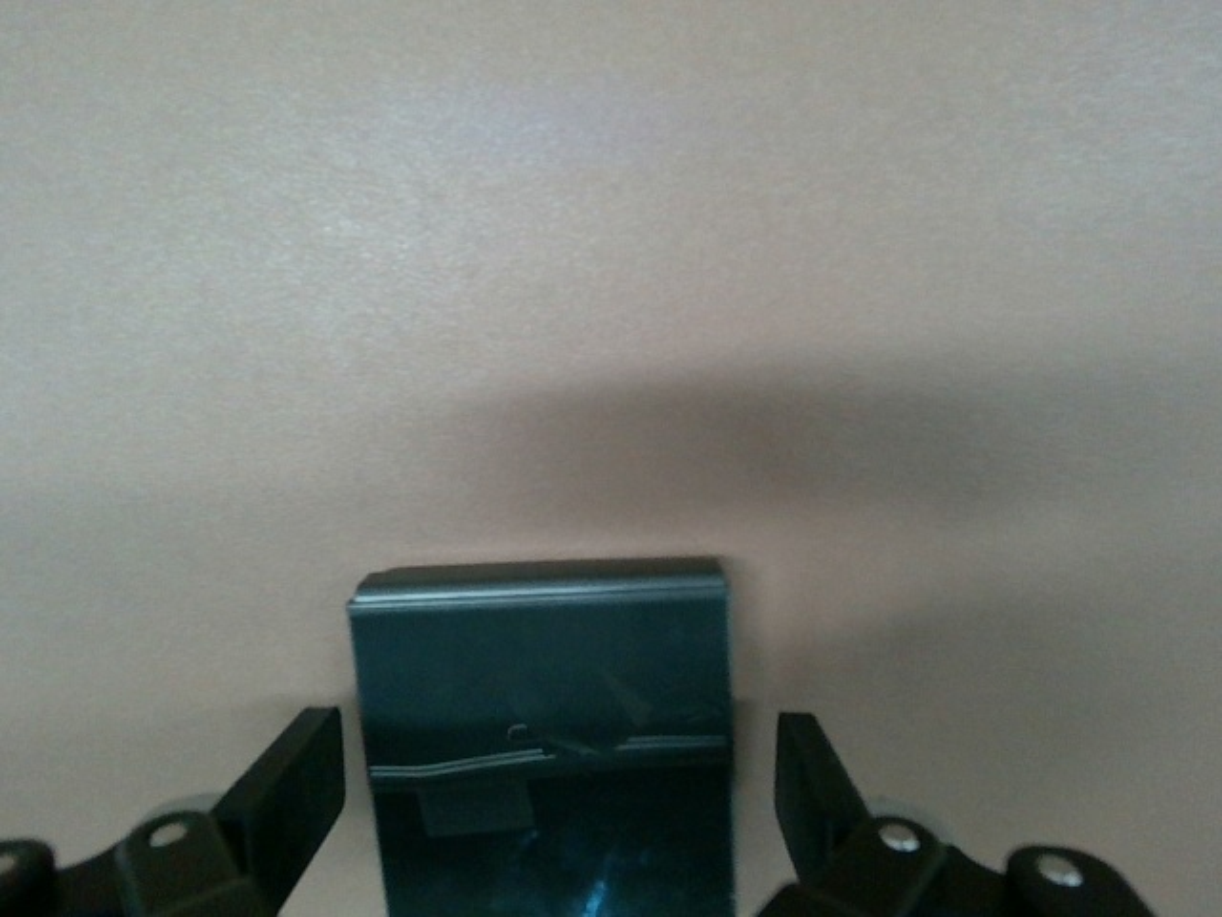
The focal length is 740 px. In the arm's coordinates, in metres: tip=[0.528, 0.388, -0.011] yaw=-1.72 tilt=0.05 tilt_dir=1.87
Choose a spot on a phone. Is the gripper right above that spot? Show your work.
Phone: pixel (545, 736)
Spot straight below the gripper: (567, 730)
Offset right in the image ≈ -0.002 m
Offset up in the image ≈ 0.010 m
Image right, in the arm's axes = (cos(yaw), sin(yaw)) = (cos(-1.72), sin(-1.72)) = (-0.149, -0.989)
Image up, in the arm's axes = (-sin(yaw), cos(yaw)) = (0.989, -0.149)
Move = offset right × image right + offset up × image up = -0.002 × (-0.149, -0.989) + 0.010 × (0.989, -0.149) = (0.010, 0.000) m
New position = tip + move = (0.528, 0.388) + (0.010, 0.000) = (0.538, 0.388) m
Length of the move = √(0.010² + 0.000²) = 0.010 m
Lined up (within 0.02 m)? 0.010 < 0.02, so yes
